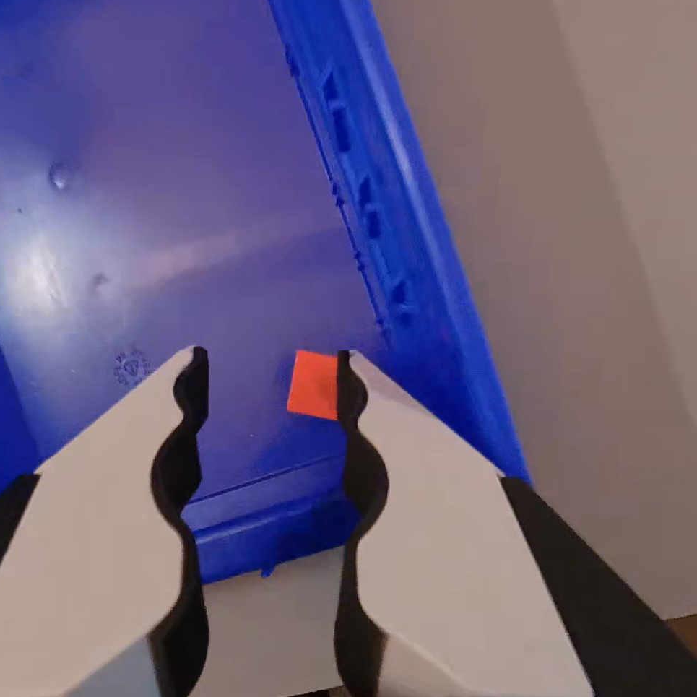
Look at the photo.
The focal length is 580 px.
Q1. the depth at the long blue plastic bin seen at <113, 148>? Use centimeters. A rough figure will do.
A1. About 21 cm.

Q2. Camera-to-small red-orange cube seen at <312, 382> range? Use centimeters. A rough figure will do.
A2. About 19 cm.

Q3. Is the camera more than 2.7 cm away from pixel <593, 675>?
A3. Yep.

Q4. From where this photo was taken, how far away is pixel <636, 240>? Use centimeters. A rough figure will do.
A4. About 20 cm.

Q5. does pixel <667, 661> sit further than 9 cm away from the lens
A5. Nope.

